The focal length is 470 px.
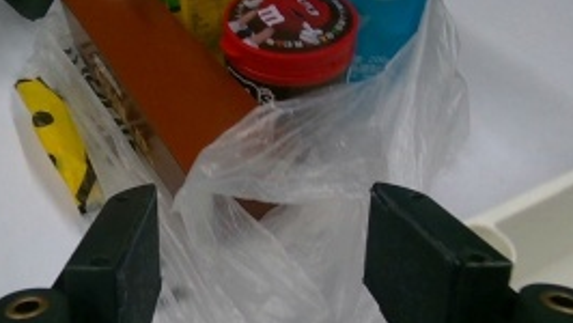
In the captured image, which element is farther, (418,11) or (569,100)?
(569,100)

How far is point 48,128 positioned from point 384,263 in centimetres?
20.4

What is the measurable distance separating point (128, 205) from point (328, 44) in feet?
0.482

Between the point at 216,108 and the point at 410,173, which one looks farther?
the point at 410,173

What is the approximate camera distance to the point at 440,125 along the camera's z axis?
0.272 meters

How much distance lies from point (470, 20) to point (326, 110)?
20.4 cm

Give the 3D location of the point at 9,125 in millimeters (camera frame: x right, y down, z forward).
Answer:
(-171, -23, 271)

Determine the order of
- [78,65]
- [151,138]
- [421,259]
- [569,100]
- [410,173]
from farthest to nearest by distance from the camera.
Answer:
1. [569,100]
2. [78,65]
3. [410,173]
4. [151,138]
5. [421,259]

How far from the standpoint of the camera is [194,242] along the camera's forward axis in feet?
0.668

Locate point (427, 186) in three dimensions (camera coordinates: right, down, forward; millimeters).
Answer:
(73, 14, 259)

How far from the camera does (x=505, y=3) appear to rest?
390 mm

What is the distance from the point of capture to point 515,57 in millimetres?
344

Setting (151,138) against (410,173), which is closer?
(151,138)

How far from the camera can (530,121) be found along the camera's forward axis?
303mm

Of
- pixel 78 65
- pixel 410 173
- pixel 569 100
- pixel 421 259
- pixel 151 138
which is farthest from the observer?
pixel 569 100

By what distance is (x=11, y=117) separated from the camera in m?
0.275

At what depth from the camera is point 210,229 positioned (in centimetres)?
20.3

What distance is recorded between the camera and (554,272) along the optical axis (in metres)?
0.230

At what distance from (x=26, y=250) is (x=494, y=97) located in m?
0.288

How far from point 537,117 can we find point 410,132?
10.6 cm

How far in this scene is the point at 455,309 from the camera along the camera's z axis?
0.244 feet

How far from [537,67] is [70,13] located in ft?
0.990

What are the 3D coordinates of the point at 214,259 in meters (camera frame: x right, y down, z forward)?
(-0.032, 0.044, 0.204)
